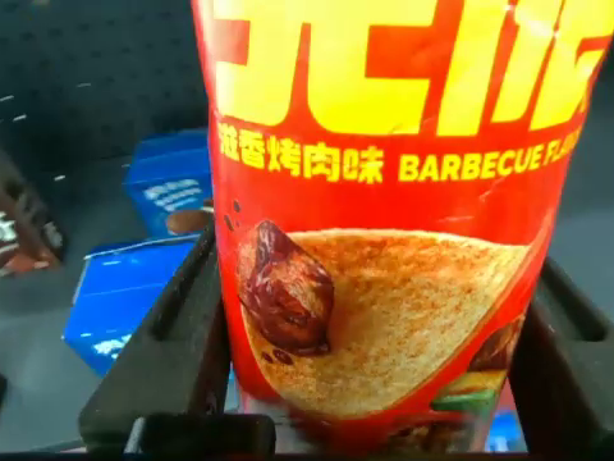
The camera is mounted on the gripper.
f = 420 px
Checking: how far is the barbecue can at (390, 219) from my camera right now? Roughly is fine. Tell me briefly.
About 6 centimetres from the camera.
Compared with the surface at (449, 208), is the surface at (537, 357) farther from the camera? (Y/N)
Y
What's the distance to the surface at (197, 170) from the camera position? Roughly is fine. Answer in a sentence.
It's roughly 36 centimetres from the lens.
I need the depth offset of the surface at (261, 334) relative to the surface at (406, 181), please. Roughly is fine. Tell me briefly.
2 centimetres more distance.
